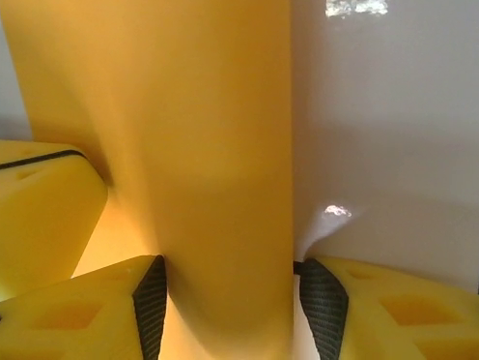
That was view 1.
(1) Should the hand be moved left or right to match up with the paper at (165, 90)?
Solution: Left.
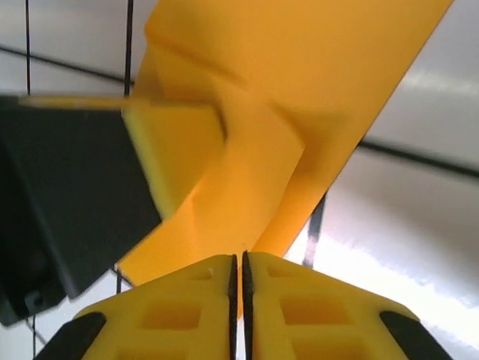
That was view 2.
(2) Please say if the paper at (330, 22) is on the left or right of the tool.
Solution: Right.
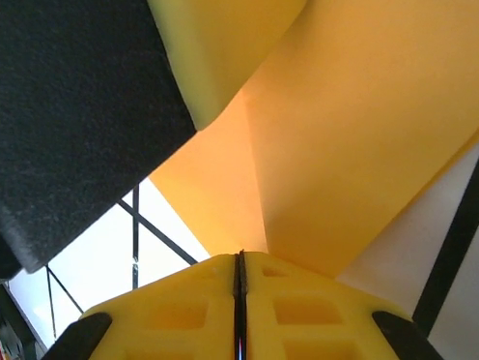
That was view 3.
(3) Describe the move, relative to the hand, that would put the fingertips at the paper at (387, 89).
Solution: Right 2.7 centimetres, up 4.8 centimetres, back 0.1 centimetres.
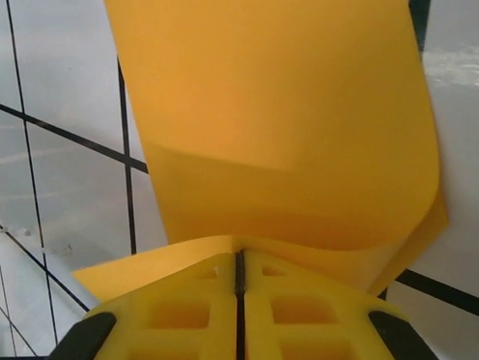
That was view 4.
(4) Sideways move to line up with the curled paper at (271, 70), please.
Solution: Right 0.8 centimetres.
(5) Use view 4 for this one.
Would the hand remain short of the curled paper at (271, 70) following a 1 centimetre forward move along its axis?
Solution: Yes.
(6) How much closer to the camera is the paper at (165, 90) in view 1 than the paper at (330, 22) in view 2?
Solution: 3.1 centimetres.
